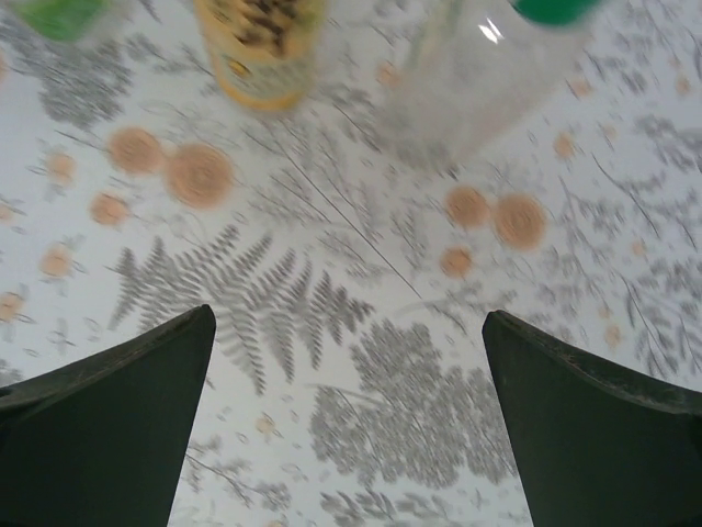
Q: distance from camera to the colourless bottle at (472, 88)?
A: about 30.2 centimeters
Q: Between pixel (643, 359) and pixel (278, 508), what's closest to the camera?
A: pixel (278, 508)
Q: distance pixel (427, 122) and the colourless bottle at (472, 88)
A: about 4.3 centimeters
Q: how about pixel (427, 122), is it farther than 13 centimeters from the camera
(Y/N)
A: Y
Q: Report the depth value at pixel (364, 165).
A: about 28.6 centimeters
